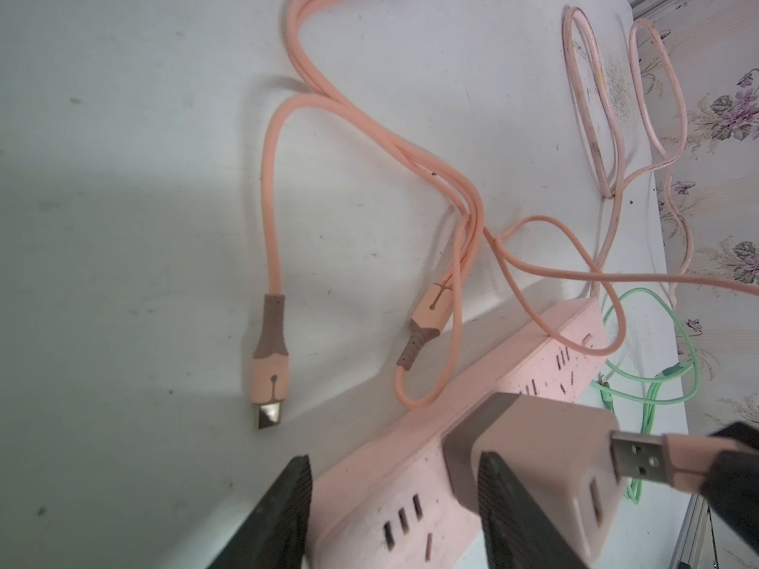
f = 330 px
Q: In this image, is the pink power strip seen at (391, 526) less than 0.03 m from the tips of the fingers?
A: yes
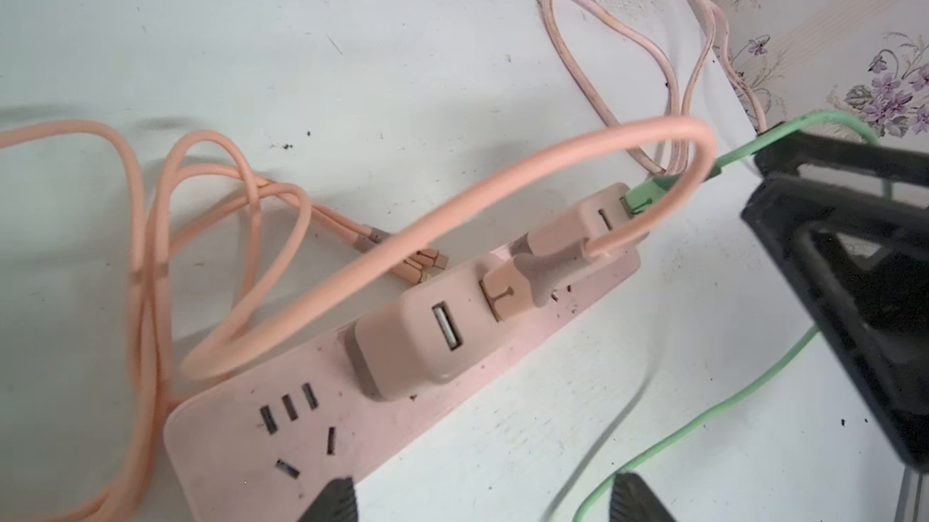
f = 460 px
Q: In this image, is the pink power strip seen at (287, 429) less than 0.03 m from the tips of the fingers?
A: no
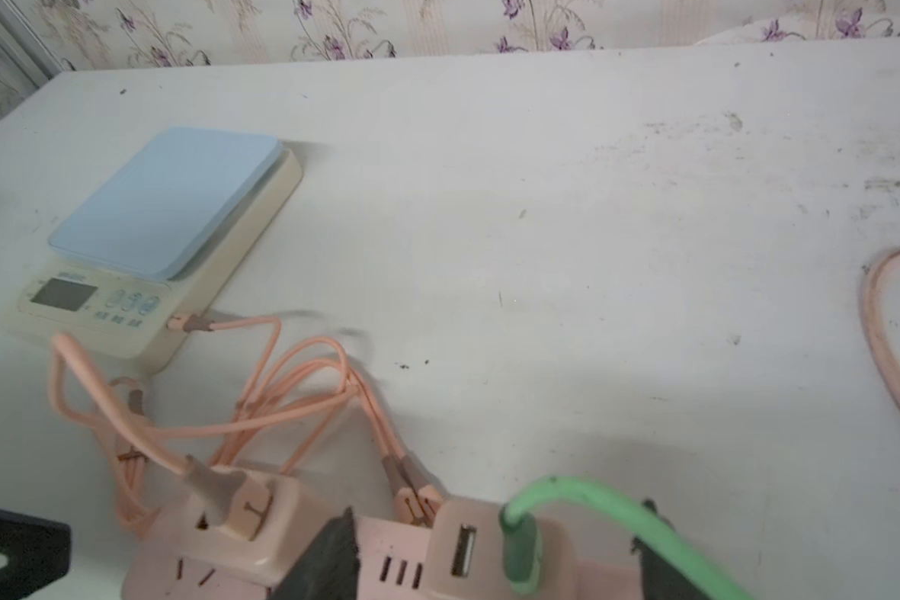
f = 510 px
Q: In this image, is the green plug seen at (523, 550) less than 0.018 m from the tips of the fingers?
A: no
